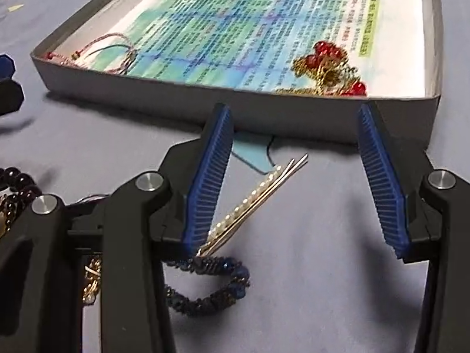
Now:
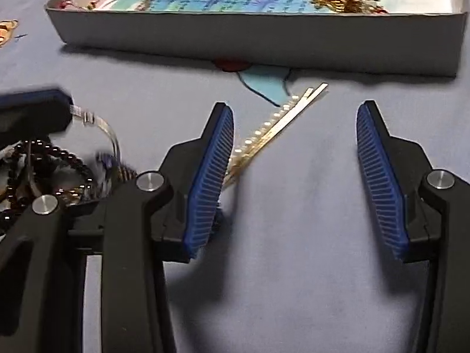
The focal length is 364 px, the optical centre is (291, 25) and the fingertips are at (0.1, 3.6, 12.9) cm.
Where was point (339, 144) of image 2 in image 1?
[321, 212]
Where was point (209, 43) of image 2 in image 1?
[195, 107]
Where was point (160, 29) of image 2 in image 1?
[146, 91]
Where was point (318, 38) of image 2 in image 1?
[299, 109]
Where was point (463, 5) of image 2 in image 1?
[435, 87]
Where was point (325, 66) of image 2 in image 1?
[306, 135]
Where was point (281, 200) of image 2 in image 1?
[269, 261]
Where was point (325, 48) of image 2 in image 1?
[306, 119]
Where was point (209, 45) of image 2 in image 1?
[195, 109]
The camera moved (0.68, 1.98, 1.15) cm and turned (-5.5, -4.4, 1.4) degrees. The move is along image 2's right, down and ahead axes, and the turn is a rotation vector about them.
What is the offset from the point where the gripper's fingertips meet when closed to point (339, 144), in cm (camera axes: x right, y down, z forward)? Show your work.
Same point in image 1: (321, 212)
Lens distortion: too large to triangulate
Depth ≈ 13.9 cm
Right of the camera ≈ 1.9 cm
Down from the camera ≈ 4.7 cm
From the fingertips = (right, down, depth) − fingertips = (1.9, 4.7, 13.9) − (0.1, 3.6, 12.9) = (1.8, 1.1, 1.0) cm
Between the fingers? maybe
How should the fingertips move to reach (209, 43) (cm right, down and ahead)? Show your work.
Same point in image 1: (195, 107)
Lens distortion: too large to triangulate
Depth ≈ 18.9 cm
Right of the camera = (x − centre x) × depth ÷ focal length = (209 − 291) × 18.9 ÷ 364 = -4.3 cm
Down from the camera = (y − centre y) × depth ÷ focal length = (43 − 25) × 18.9 ÷ 364 = 0.9 cm
From the fingertips = (right, down, depth) − fingertips = (-4.3, 0.9, 18.9) − (0.1, 3.6, 12.9) = (-4.4, -2.7, 6.0) cm
Between the fingers? no
